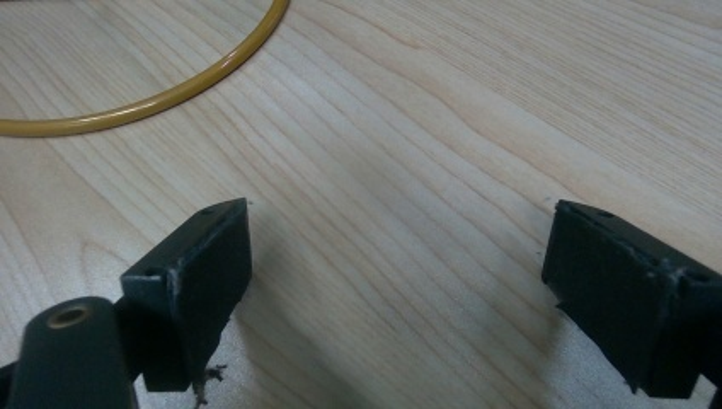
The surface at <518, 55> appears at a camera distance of 141 millimeters.
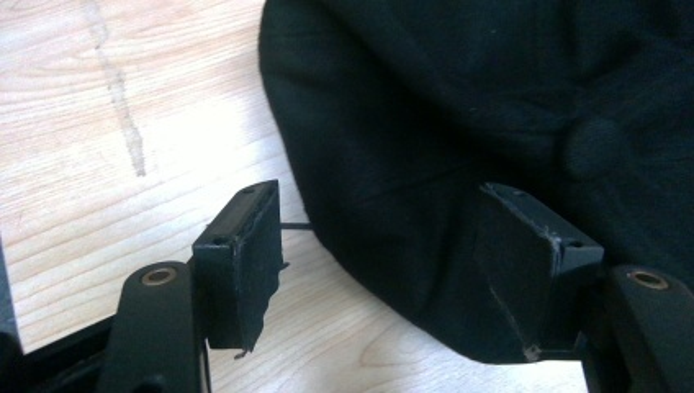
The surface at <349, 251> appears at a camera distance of 162 millimeters.
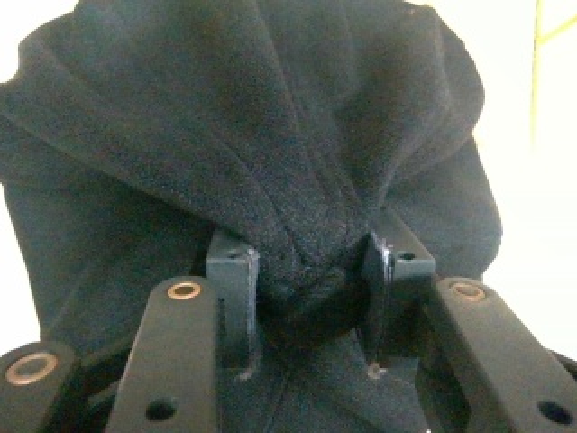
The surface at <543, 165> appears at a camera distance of 264 millimeters.
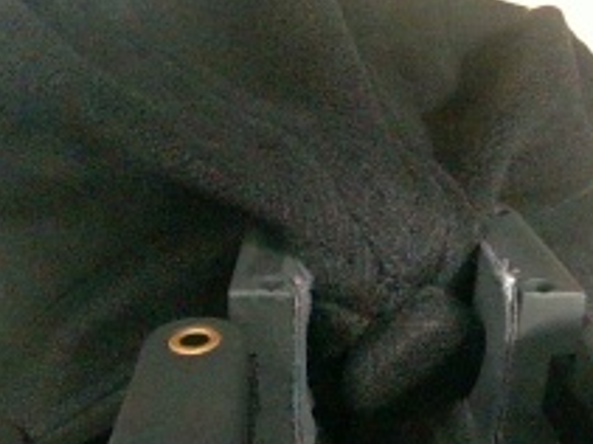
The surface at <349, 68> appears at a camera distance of 109 millimeters.
